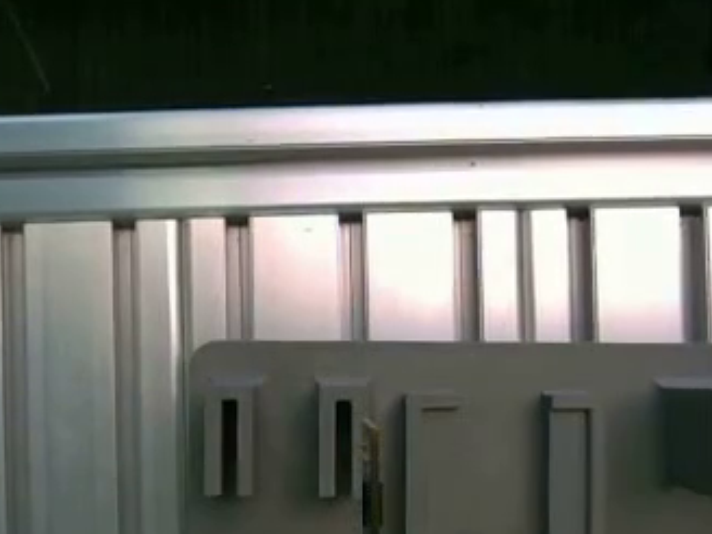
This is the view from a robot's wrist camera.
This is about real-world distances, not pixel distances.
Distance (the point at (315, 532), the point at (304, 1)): 93.8 cm
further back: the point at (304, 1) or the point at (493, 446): The point at (304, 1)
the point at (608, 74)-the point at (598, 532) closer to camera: The point at (598, 532)
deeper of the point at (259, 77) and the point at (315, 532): The point at (259, 77)
